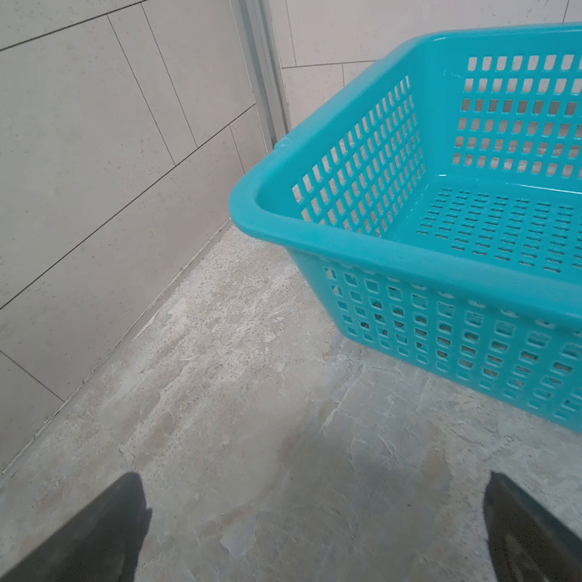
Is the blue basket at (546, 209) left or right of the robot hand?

right

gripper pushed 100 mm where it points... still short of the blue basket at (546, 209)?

yes

